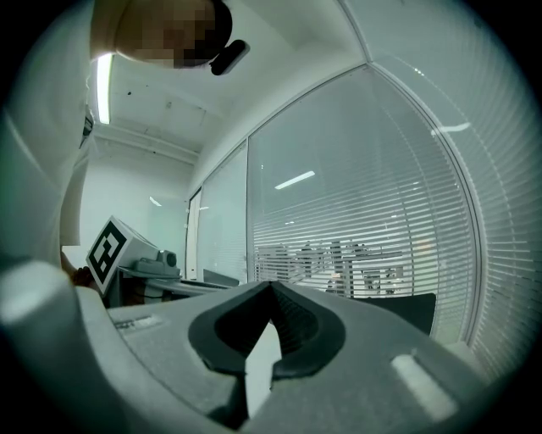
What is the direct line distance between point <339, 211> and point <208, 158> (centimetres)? 202.9 cm.
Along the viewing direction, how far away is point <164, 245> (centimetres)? 184.3 cm.
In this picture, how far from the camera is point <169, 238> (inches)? 75.8 in.
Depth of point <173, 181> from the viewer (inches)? 82.7 in.
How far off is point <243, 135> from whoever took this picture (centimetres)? 129.1 cm.
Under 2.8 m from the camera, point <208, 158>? Yep.
